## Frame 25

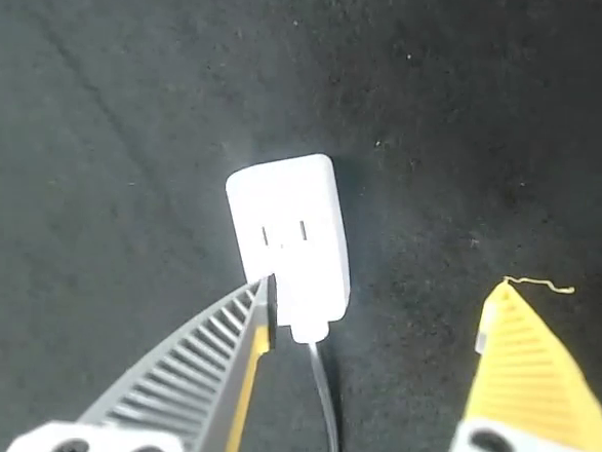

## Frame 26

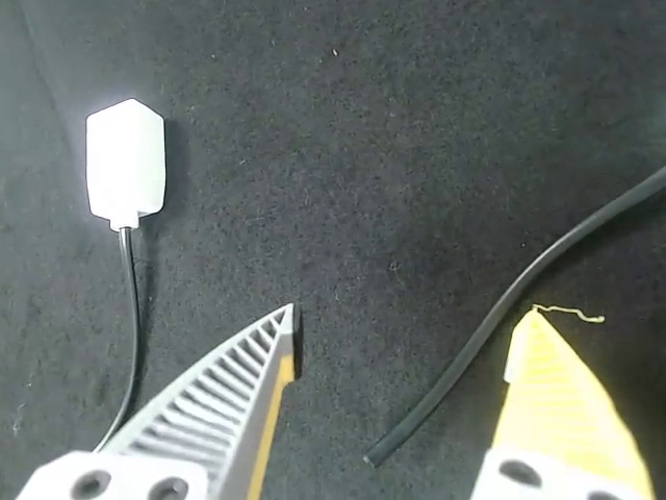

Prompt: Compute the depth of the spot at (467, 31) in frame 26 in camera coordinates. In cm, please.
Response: Somewhere near 20.6 cm.

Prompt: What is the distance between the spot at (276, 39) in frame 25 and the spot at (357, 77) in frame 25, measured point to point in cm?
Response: The distance is about 3.5 cm.

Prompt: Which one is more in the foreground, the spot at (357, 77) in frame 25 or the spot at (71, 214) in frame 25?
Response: The spot at (357, 77) in frame 25.

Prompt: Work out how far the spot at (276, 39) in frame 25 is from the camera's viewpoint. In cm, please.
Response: 17.9 cm or so.

